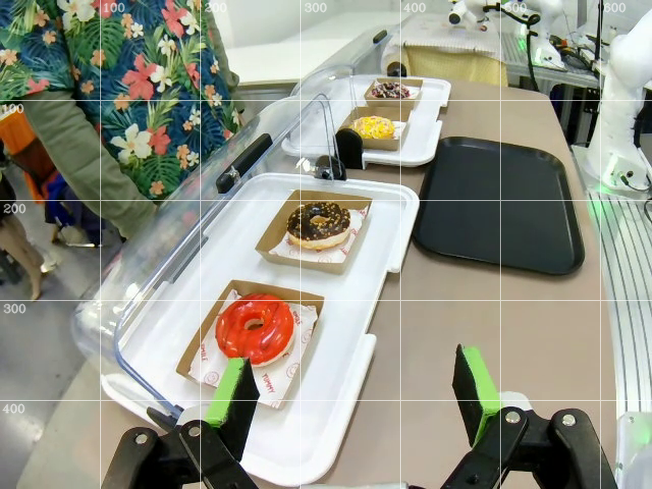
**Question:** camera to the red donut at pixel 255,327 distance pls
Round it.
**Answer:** Around 42 cm.

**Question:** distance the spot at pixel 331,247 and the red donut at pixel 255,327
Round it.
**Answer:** Around 17 cm.

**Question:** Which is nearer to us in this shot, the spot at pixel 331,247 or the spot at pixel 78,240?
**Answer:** The spot at pixel 331,247.

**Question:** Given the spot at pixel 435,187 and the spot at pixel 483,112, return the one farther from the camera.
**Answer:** The spot at pixel 483,112.

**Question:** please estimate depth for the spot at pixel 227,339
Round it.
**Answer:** Around 39 cm.

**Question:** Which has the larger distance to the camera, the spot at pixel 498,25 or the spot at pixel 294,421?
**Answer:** The spot at pixel 498,25.

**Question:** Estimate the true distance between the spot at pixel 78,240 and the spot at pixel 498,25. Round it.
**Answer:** Around 344 cm.

